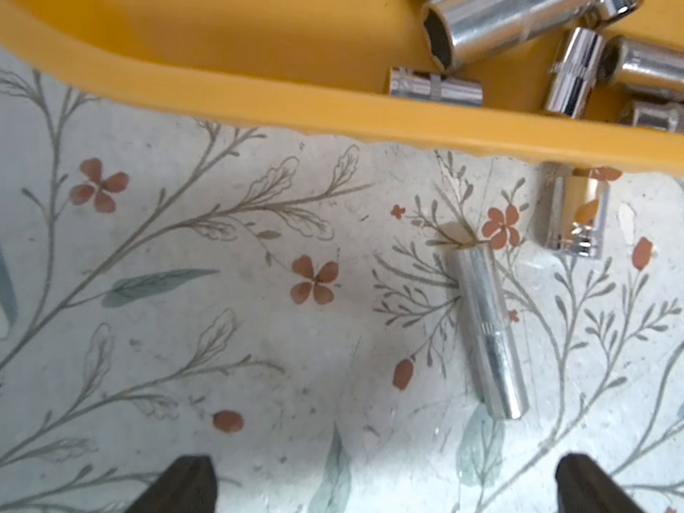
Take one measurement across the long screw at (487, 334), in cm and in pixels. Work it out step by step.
Real span ≈ 4.9 cm
Opposite edges: (467, 247), (508, 419)
Span in pixels = √((508 - 467)² + (419 - 247)²) = 177 px
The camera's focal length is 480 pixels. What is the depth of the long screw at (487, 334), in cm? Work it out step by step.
Distance from the camera = focal length · real span / span in pixels = 480 · 4.9 / 177 = 13.3 cm
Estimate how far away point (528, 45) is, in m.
0.14
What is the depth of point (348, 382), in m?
0.13
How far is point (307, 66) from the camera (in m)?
0.13
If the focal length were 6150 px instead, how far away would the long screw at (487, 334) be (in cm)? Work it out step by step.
Distance from the camera = focal length · real span / span in pixels = 6150 · 4.9 / 177 = 170.3 cm
